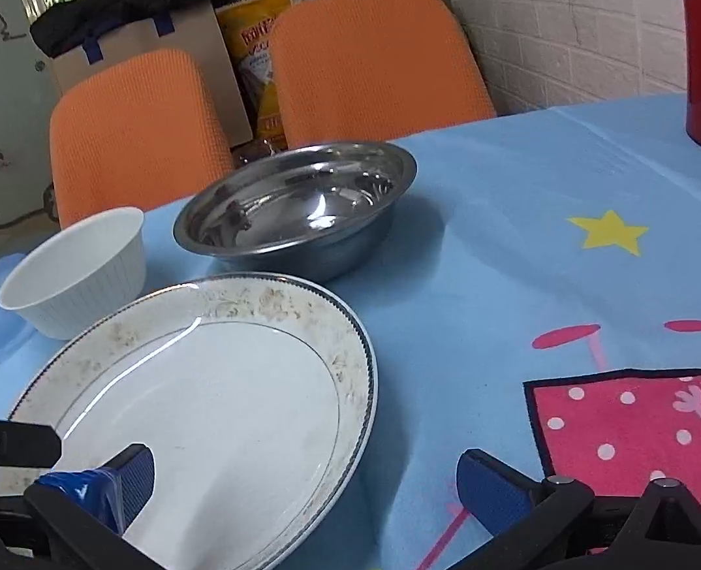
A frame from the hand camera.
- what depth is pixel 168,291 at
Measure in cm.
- 24.3 centimetres.
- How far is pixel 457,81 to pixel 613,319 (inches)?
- 28.6 inches.
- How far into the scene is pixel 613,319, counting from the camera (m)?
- 0.197 metres.
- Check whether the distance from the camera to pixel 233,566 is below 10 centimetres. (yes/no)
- No.
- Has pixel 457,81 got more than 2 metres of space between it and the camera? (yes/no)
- No.
